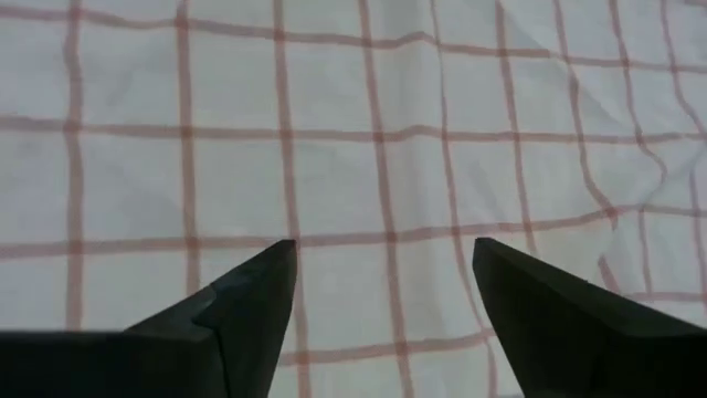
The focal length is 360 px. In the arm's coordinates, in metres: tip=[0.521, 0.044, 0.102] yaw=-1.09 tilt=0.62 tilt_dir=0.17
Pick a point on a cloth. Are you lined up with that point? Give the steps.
Cloth: pixel (389, 128)
Spot straight below the gripper: (334, 269)
Error right in the picture ≈ 0.034 m
Error up in the picture ≈ 0.088 m
Picture right, in the arm's axes = (cos(yaw), sin(yaw)) = (cos(-1.09), sin(-1.09)) = (0.462, -0.887)
Picture up, in the arm's axes = (-sin(yaw), cos(yaw)) = (0.887, 0.462)
Move = error right × picture right + error up × picture up = 0.034 × (0.462, -0.887) + 0.088 × (0.887, 0.462) = (0.094, 0.010) m
New position = tip + move = (0.521, 0.044) + (0.094, 0.010) = (0.615, 0.054) m
Distance to move = √(0.094² + 0.010²) = 0.095 m
Lined up (within 0.02 m)? 0.095 ≥ 0.02, so no
